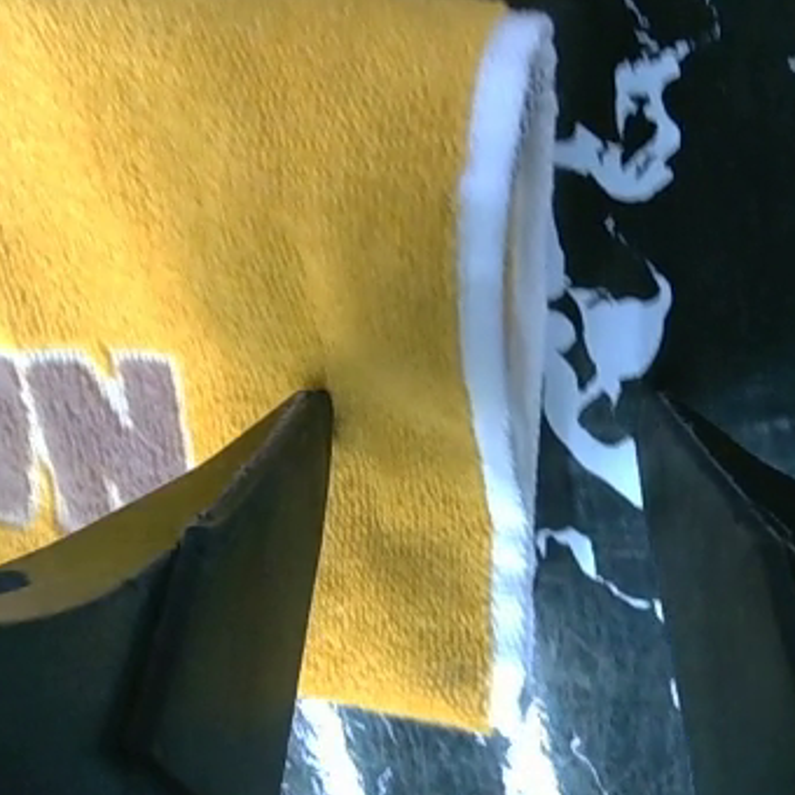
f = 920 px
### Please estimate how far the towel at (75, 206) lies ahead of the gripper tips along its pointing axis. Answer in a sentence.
The fingertips would draw even with the towel at (75, 206) after a forward move of 1.9 cm.

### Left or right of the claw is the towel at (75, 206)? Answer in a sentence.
To line up with the towel at (75, 206), the gripper must shift left.

